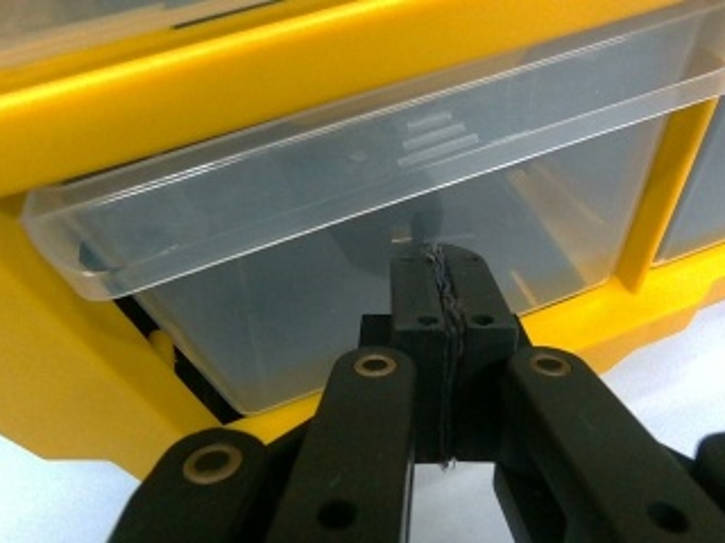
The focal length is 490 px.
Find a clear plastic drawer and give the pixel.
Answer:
(384, 179)

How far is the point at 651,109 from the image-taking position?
3.18 inches

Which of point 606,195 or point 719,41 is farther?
point 606,195

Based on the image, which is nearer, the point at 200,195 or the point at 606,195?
the point at 200,195

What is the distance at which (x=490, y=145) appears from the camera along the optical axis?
77mm

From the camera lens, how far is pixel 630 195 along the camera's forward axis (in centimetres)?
11.1

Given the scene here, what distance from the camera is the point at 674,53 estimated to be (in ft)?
0.252

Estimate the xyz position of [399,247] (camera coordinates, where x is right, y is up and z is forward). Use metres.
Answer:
(0.007, 0.004, 0.087)

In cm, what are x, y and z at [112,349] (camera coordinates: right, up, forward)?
(-4.1, -1.3, 8.3)

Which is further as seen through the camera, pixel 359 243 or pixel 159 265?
pixel 359 243

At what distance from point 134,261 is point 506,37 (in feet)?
0.207

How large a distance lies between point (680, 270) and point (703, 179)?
36 millimetres

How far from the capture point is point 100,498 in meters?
0.149

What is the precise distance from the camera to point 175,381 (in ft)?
0.338

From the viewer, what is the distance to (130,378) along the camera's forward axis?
86mm

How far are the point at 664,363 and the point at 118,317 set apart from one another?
0.489ft

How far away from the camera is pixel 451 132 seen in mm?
74

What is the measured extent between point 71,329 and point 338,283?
0.043m
